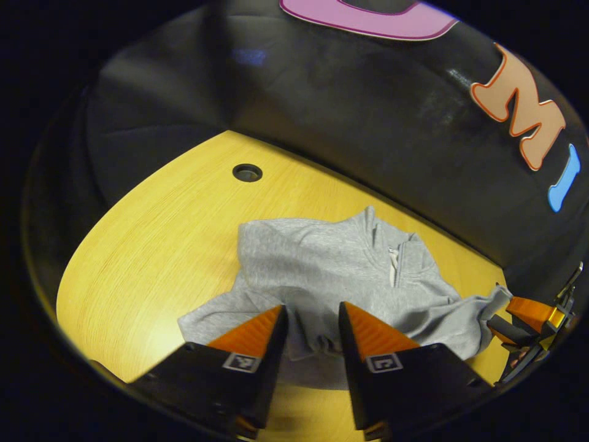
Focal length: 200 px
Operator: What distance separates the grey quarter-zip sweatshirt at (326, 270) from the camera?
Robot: 22.1 centimeters.
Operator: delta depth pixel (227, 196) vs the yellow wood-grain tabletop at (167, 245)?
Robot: 7.9 centimeters.
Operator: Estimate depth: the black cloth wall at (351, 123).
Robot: 27.4 centimeters.
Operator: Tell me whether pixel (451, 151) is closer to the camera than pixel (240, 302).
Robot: No.
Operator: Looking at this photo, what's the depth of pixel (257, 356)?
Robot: 6.9 centimeters.
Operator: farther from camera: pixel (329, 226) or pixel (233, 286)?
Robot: Pixel (329, 226).
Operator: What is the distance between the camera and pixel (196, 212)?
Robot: 24.9 centimeters.
